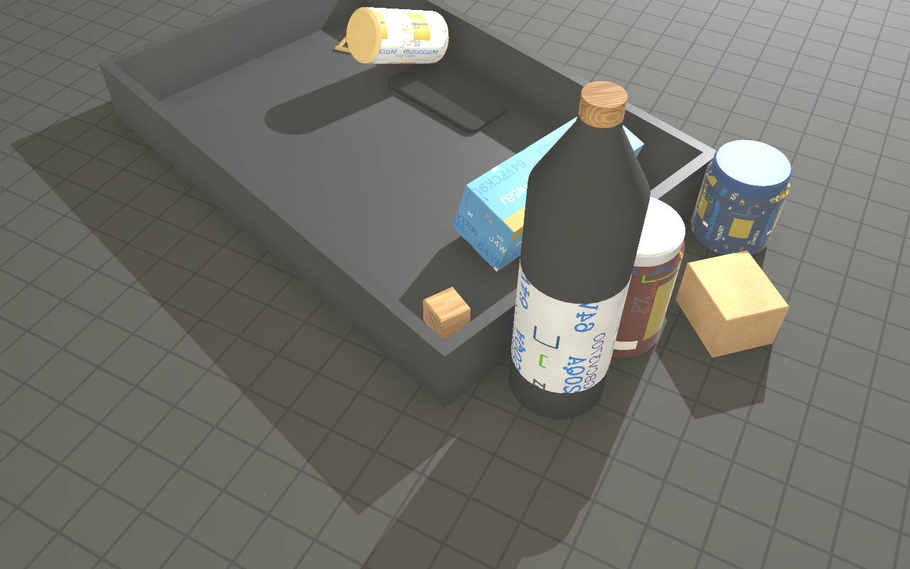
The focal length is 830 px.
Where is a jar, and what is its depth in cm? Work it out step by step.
Pixel: (741, 197)
Edges: (701, 185), (780, 211)
Size in the image = √((780 − 701)² + (211 − 185)²) = 83 px
True size ≈ 8.0 cm
Distance from the camera = focal length × true size ÷ size in the image = 830 × 8.0 ÷ 83 = 80.0 cm
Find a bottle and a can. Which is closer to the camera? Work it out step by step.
Bottle: at (576, 259), depth ≈ 58.9 cm
Can: at (397, 35), depth ≈ 100.6 cm
Depths: 58.9 < 100.6
Closer to the camera: bottle
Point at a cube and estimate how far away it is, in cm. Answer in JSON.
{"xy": [446, 312], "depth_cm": 77.3}
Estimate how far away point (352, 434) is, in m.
0.723
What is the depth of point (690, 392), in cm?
75.7
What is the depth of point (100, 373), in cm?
76.5
